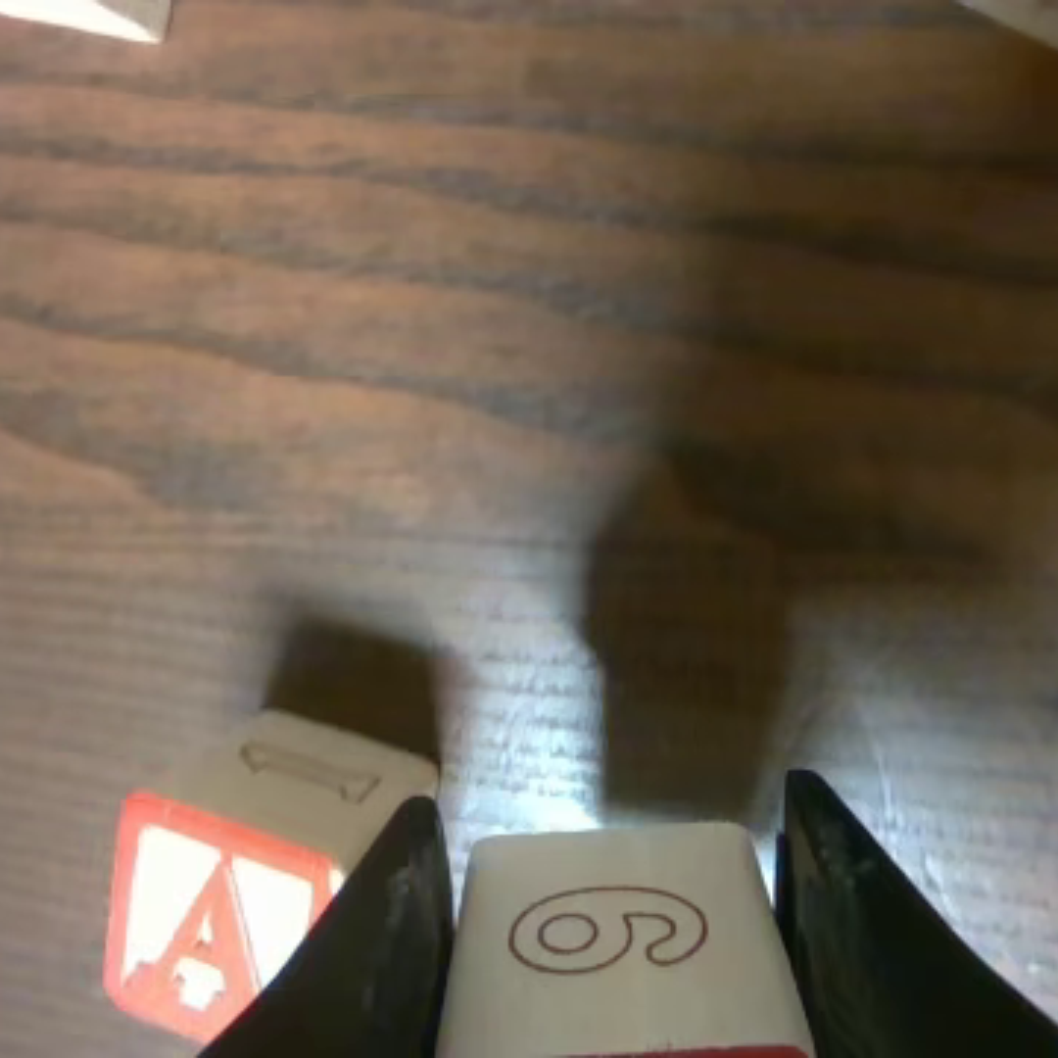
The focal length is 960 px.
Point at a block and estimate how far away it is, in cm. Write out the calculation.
Location: (618, 956)
Edge pixels: (456, 940), (780, 940)
Apparent size = 780 - 456 = 324 px
Real size ≈ 2.8 cm
Distance from the camera = focal length * real size / apparent size = 960 * 2.8 / 324 = 8.3 cm
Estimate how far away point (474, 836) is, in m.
0.14
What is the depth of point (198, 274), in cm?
13.4
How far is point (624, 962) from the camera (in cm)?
7.8
